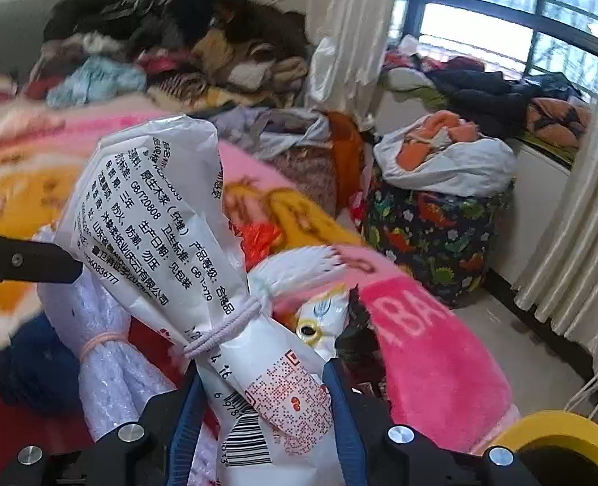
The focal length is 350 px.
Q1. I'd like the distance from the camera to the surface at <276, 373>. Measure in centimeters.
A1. Looks like 9.6 centimeters.

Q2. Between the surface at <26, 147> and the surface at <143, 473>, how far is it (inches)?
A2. Approximately 27.3 inches.

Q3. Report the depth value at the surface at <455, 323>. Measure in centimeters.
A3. Close to 30.0 centimeters.

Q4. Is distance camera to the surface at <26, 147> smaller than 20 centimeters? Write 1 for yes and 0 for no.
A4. 0

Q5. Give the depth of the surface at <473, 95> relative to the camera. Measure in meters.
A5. Depth: 1.223 meters.

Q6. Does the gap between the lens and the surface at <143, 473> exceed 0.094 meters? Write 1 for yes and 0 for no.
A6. 0

